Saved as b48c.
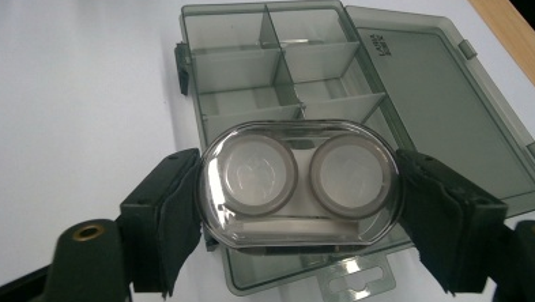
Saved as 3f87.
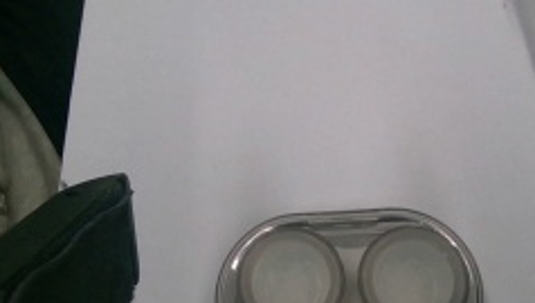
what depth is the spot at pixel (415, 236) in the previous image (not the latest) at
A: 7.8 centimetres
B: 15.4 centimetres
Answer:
A
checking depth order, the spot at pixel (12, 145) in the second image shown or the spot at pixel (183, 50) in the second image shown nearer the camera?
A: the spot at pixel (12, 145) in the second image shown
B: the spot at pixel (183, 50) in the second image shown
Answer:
B
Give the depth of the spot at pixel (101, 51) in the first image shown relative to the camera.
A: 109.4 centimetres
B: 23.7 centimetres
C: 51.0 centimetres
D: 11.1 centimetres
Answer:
B
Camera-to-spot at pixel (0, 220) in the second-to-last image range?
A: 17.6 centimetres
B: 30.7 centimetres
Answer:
A
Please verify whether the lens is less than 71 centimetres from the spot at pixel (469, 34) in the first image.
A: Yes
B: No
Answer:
A
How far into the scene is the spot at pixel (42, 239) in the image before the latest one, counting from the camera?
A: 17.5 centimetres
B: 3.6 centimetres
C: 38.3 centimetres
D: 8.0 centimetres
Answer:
A
